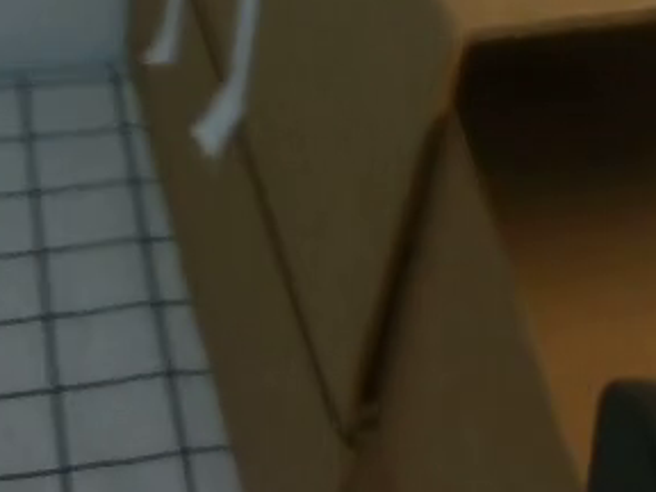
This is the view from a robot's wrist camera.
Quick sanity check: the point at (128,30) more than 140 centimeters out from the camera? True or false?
False.
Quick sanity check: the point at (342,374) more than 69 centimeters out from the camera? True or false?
False.
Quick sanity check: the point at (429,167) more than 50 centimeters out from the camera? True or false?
False.
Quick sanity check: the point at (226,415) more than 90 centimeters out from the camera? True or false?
False.
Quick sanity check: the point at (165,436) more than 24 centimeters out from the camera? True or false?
True.
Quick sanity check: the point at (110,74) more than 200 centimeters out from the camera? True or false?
False.
